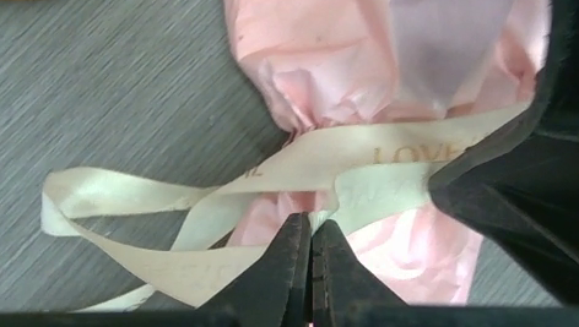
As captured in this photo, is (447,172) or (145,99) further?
(145,99)

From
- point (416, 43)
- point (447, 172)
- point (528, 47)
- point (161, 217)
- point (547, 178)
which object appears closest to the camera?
point (547, 178)

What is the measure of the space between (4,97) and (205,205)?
111 millimetres

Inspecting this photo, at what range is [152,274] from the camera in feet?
0.764

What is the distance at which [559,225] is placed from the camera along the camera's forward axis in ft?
0.424

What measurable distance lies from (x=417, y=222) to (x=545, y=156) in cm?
9.3

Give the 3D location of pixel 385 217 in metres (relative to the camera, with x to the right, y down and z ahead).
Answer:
(0.035, 0.020, 0.192)

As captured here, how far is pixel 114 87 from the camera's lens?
261 mm

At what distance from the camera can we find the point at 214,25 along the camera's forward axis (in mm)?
266

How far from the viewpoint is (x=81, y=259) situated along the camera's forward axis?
253 millimetres

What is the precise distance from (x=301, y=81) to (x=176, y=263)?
0.319 ft

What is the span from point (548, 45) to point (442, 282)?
14.5 cm

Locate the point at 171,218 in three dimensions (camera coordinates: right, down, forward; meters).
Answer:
(-0.056, 0.026, 0.257)

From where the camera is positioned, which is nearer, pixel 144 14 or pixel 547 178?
pixel 547 178

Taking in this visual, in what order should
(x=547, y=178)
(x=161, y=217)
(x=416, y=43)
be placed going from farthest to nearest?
(x=161, y=217) > (x=416, y=43) > (x=547, y=178)

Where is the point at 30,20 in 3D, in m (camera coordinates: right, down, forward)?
(-0.125, -0.070, 0.262)

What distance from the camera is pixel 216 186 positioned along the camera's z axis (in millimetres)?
255

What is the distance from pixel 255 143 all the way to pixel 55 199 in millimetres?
96

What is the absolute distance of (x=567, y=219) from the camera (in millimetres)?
129

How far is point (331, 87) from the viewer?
7.75 inches

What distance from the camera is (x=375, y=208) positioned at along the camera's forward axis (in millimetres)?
191

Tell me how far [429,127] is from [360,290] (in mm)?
117

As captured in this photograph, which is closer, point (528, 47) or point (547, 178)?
point (547, 178)
